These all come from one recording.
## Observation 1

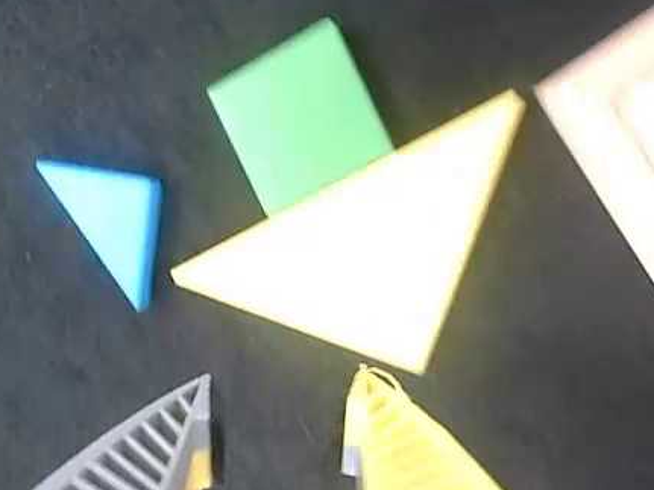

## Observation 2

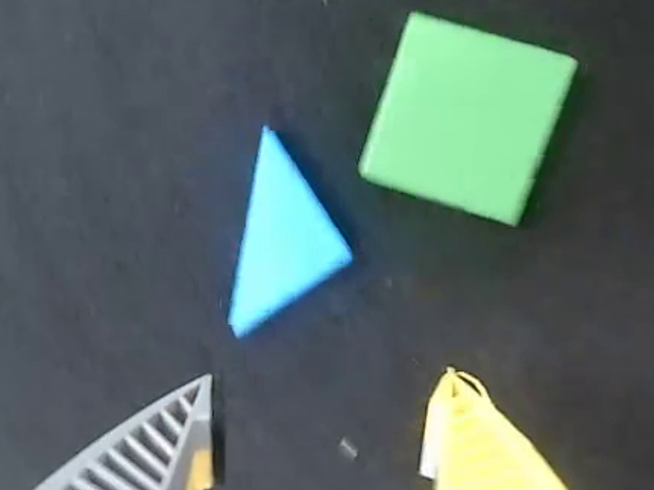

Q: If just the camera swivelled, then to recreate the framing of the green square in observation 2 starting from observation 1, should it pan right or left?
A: left
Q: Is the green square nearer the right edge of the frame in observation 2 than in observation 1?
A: yes
